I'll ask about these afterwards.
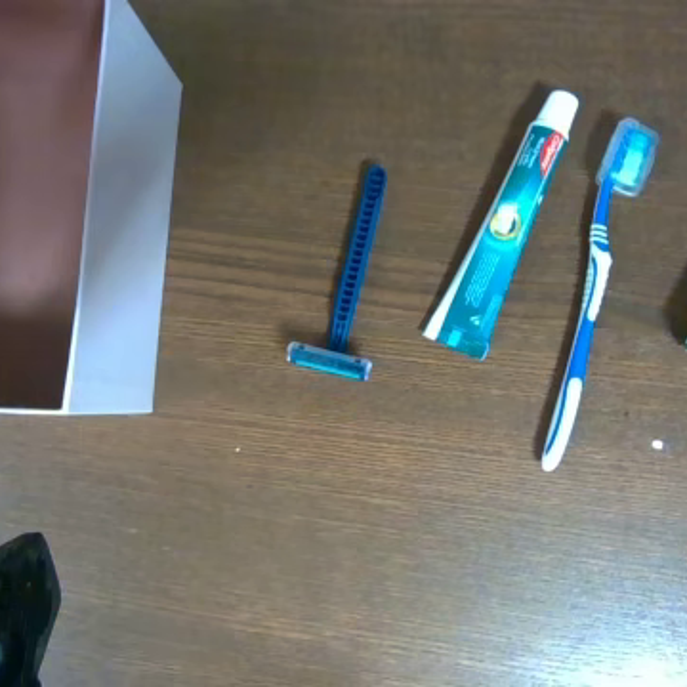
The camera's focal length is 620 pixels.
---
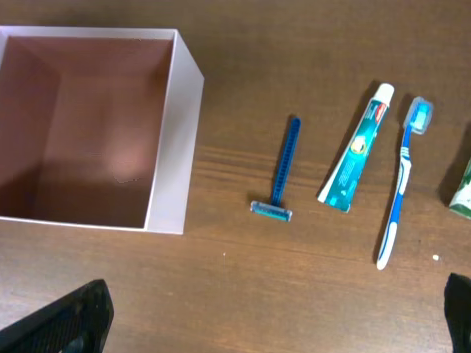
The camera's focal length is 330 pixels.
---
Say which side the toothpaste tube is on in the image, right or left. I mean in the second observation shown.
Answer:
right
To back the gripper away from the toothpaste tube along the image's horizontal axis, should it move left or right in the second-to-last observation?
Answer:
left
